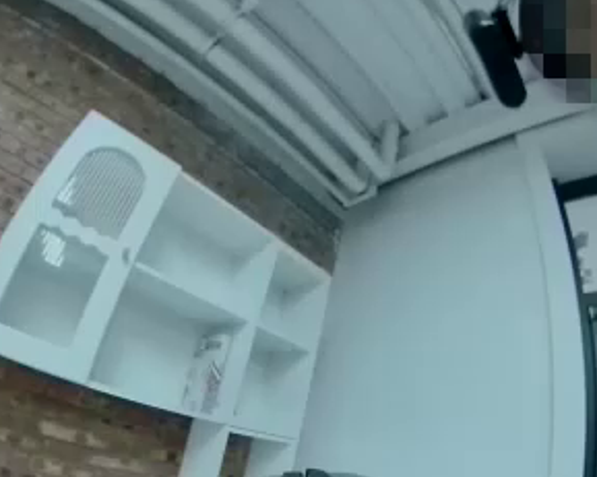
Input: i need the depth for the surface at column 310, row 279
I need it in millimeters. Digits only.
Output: 1262
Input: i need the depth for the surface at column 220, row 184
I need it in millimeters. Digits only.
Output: 1406
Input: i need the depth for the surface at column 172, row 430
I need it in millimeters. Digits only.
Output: 915
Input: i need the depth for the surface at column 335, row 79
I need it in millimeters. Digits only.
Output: 1643
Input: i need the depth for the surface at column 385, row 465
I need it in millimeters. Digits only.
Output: 902
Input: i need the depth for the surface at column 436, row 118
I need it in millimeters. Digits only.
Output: 1679
